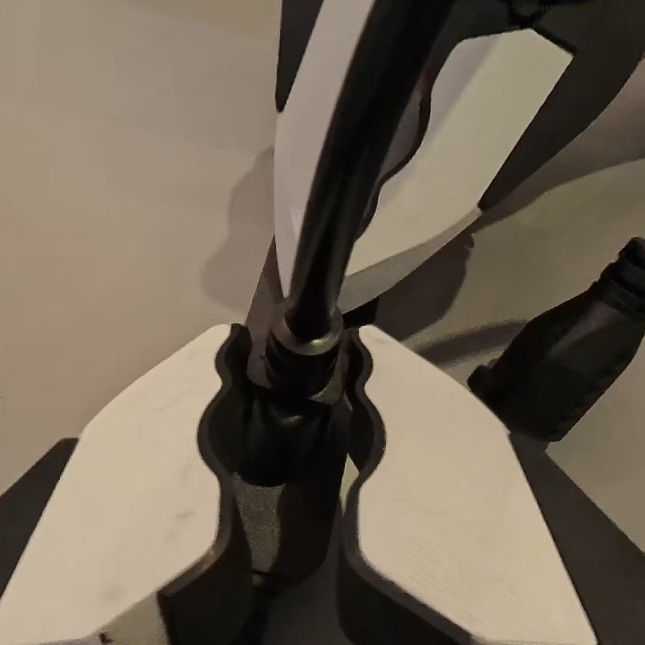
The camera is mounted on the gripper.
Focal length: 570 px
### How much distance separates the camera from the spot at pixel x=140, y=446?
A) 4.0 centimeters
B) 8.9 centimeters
B) 8.9 centimeters

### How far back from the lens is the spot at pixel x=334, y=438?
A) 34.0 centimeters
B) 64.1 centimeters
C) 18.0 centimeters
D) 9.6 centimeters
C) 18.0 centimeters

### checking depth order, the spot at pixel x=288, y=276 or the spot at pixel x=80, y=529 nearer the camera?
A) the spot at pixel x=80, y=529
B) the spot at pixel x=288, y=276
A) the spot at pixel x=80, y=529

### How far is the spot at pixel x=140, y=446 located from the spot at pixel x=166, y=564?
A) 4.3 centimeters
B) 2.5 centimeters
B) 2.5 centimeters

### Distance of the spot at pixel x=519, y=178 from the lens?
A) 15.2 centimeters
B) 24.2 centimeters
A) 15.2 centimeters

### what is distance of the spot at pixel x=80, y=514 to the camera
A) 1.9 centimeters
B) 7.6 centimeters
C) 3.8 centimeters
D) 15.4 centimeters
B) 7.6 centimeters

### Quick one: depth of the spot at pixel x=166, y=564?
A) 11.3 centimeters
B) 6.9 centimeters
B) 6.9 centimeters

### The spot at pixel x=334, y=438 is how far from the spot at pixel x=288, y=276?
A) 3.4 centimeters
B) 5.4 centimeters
B) 5.4 centimeters

